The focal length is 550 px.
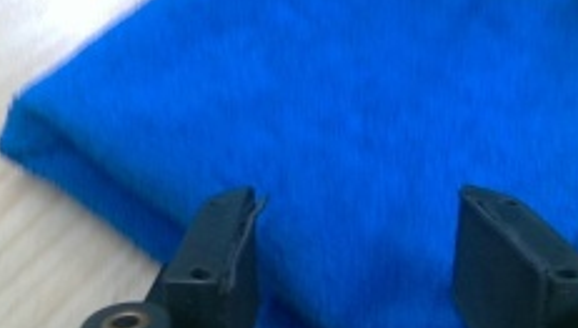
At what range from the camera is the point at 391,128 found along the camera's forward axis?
155 mm

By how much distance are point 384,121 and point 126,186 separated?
0.073 metres

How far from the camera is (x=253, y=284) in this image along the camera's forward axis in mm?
91

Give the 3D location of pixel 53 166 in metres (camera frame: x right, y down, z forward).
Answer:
(-0.064, 0.001, 0.150)

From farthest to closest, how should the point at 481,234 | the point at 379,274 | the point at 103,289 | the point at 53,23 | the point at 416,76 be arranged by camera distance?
the point at 53,23
the point at 416,76
the point at 103,289
the point at 379,274
the point at 481,234

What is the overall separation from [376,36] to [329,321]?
9.9cm

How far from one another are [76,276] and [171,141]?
0.044m

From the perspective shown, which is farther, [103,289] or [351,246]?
[103,289]

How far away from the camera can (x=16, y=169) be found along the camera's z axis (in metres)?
0.162

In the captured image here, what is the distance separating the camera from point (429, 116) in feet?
0.525

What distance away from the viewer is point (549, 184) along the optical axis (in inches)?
5.56

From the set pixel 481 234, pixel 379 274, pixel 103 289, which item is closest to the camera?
pixel 481 234

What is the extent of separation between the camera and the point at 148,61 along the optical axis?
0.155 m

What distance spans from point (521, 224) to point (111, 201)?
10.5cm

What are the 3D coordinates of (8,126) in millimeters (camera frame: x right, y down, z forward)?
(-76, -10, 150)

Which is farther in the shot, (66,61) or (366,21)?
(366,21)

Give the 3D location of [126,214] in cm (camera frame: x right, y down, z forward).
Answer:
(-4.3, 1.3, 14.5)

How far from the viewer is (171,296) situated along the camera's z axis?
70 millimetres

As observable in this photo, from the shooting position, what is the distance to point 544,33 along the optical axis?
18.5cm

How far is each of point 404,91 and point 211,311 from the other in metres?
0.112

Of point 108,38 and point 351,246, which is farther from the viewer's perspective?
point 108,38

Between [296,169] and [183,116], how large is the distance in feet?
0.114

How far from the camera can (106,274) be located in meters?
0.141
